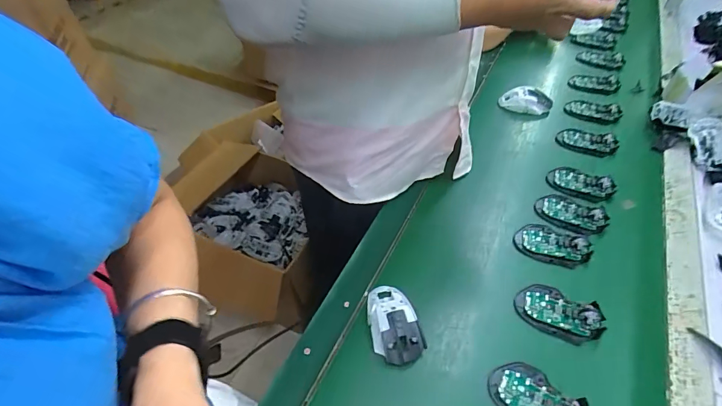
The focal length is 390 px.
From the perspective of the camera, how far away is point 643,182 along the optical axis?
0.743 metres

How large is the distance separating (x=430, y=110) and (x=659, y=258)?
1.455 feet

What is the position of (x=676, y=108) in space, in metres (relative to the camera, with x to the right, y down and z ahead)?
(0.694, -0.207, 0.855)

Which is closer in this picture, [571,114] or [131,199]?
[131,199]

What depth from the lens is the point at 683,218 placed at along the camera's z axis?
68.6cm

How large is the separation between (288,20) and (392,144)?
275 millimetres

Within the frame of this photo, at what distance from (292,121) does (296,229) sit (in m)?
0.647

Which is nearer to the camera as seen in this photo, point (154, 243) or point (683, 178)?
point (154, 243)

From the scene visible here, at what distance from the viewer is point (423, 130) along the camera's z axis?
642 millimetres

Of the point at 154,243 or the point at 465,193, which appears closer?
the point at 154,243

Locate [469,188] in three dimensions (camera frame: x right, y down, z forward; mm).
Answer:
(207, -27, 742)

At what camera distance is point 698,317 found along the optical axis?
56.2 cm

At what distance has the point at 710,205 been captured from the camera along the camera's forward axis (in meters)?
0.692

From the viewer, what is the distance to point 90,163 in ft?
0.650

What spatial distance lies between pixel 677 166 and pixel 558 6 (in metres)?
0.551

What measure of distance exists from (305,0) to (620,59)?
1030 mm

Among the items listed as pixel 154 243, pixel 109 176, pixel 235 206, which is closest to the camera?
pixel 109 176

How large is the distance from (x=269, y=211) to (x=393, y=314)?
0.862 meters

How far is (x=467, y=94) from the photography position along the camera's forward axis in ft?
2.112

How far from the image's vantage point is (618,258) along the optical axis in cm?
62.6

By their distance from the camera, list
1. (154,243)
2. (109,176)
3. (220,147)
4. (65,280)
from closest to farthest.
(65,280) < (109,176) < (154,243) < (220,147)

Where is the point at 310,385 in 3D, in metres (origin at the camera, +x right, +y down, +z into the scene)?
(-0.066, 0.238, 0.507)

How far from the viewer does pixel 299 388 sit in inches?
19.82
